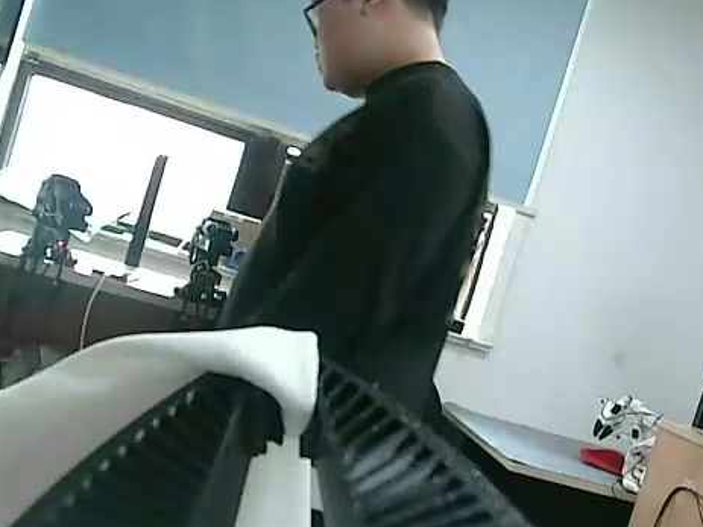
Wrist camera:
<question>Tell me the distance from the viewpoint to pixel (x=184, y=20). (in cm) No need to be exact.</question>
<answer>207cm</answer>
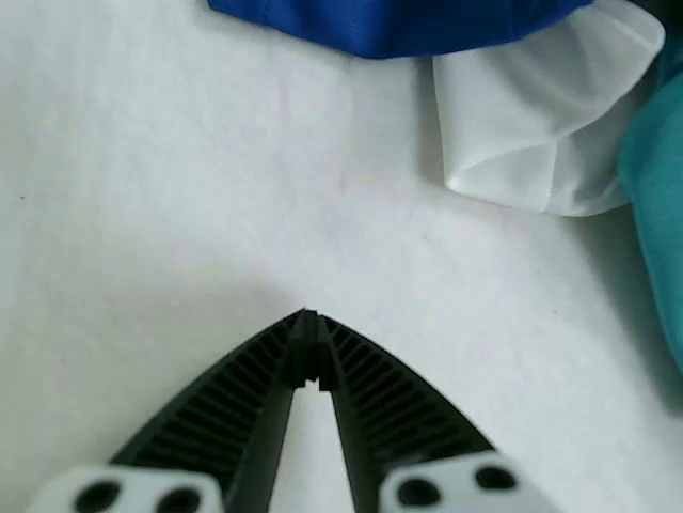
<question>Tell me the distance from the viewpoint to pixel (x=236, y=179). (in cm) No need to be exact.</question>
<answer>17cm</answer>
